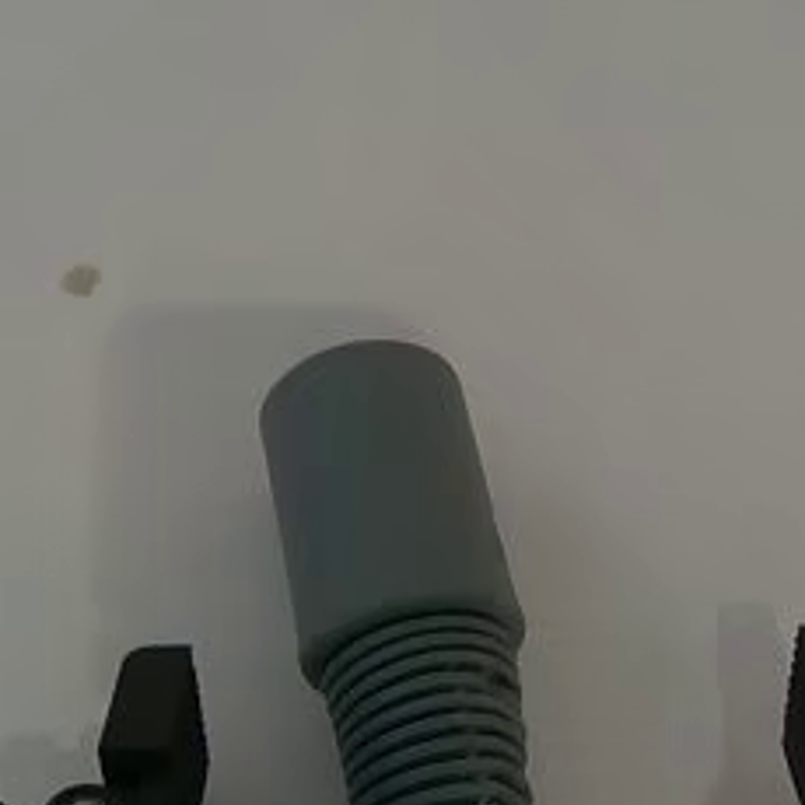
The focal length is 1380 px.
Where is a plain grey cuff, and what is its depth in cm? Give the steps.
Pixel: (376, 488)
Endpoints: (279, 522), (485, 480)
Span in the image = sqrt((485 - 279)**2 + (522 - 480)**2) = 210 px
Real span ~ 2.5 cm
Depth = focal length * real span / span in the image = 1380 * 2.5 / 210 = 16.4 cm
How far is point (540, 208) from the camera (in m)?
0.21
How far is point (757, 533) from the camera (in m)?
0.19
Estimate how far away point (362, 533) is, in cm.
15.3
